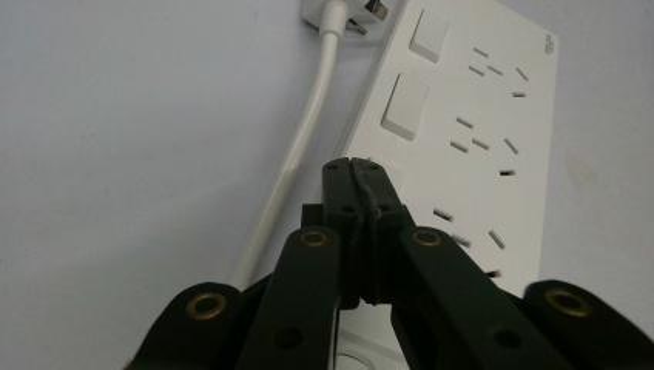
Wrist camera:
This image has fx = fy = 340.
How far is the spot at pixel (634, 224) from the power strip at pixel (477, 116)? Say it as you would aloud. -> one hundred twenty millimetres
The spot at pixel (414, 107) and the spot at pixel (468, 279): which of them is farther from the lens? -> the spot at pixel (414, 107)
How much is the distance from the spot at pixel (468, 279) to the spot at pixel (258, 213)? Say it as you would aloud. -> seventy-seven millimetres
